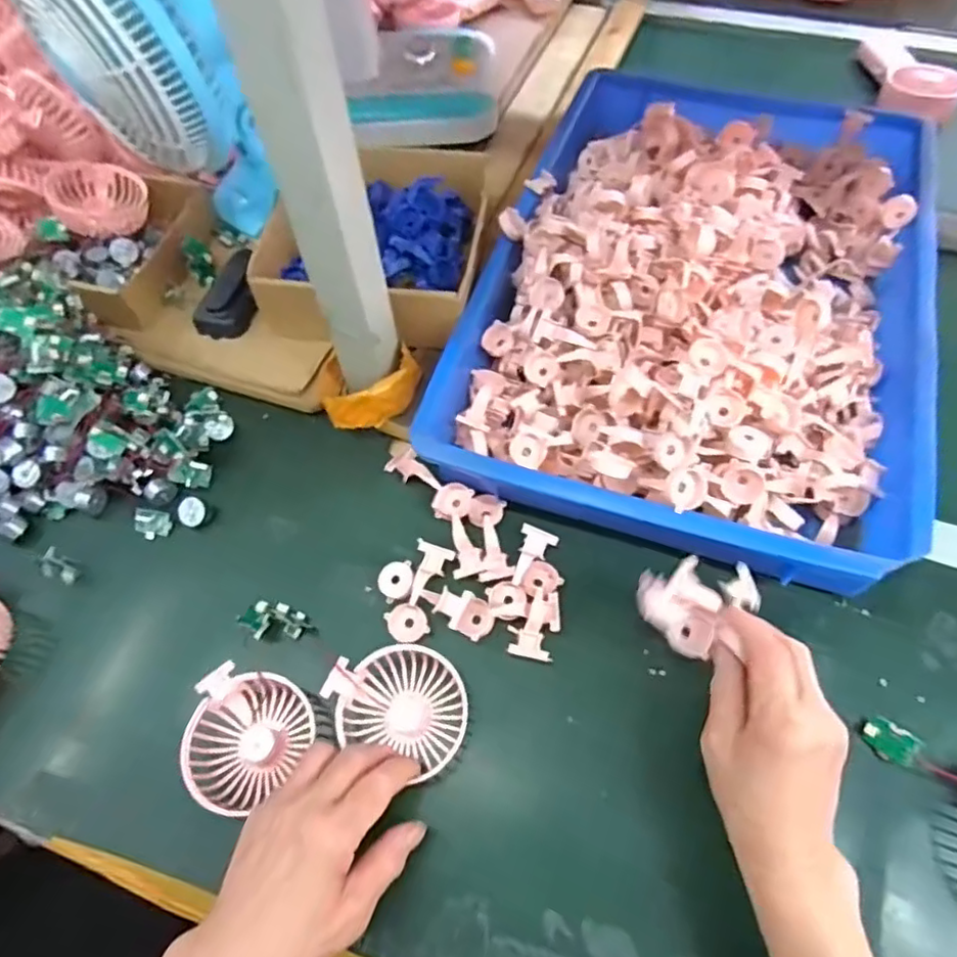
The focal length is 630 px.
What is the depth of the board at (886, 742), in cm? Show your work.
Edges: (858, 726), (918, 758)
Physical span ≈ 4.5 cm
Span in pixels = √((918 − 858)² + (758 − 726)²) = 68 px
Depth = focal length × physical span / span in pixels = 630 × 4.5 / 68 = 41.7 cm
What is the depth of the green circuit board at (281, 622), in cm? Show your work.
Edges: (237, 619), (311, 620)
Physical span ≈ 5.7 cm
Span in pixels = √((311 − 237)² + (620 − 619)²) = 74 px
Depth = focal length × physical span / span in pixels = 630 × 5.7 / 74 = 48.5 cm
